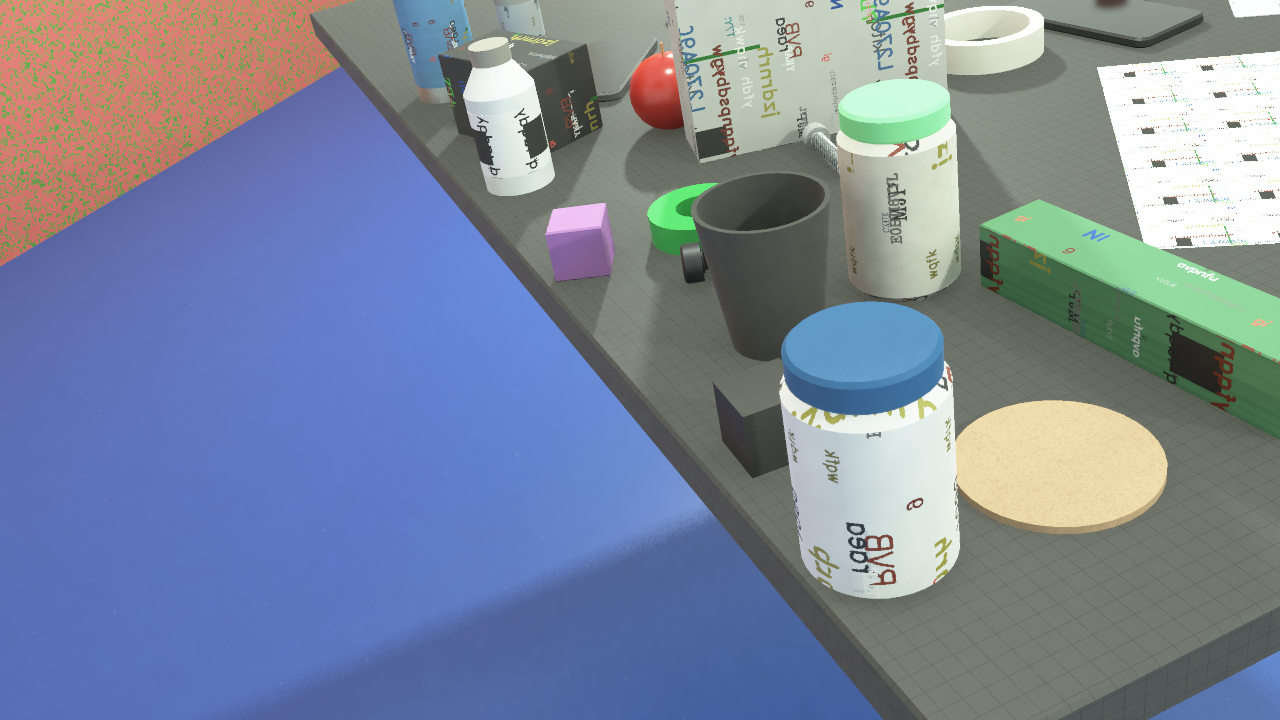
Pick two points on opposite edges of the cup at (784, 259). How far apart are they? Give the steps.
Actual size ≈ 6.3 cm
Opposite edges: (713, 282), (827, 246)
Size in pixels = √((827 − 713)² + (282 − 246)²) = 120 px
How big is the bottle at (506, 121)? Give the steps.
Actual size ≈ 11.5 cm
Opposite edges: (486, 39), (524, 193)
Size in pixels = √((524 − 486)² + (193 − 39)²) = 159 px
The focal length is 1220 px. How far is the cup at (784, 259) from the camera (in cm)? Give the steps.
Depth = focal length × actual size / size in pixels = 1220 × 6.3 / 120 = 64.0 cm
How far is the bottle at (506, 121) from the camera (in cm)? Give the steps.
Depth = focal length × actual size / size in pixels = 1220 × 11.5 / 159 = 88.2 cm
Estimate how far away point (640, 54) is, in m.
1.140
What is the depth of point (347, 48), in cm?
136.2
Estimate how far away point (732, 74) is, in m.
0.889
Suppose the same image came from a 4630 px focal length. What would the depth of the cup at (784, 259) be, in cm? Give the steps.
Depth = focal length × actual size / size in pixels = 4630 × 6.3 / 120 = 243.1 cm
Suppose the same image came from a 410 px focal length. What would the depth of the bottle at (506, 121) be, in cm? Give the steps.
Depth = focal length × actual size / size in pixels = 410 × 11.5 / 159 = 29.7 cm
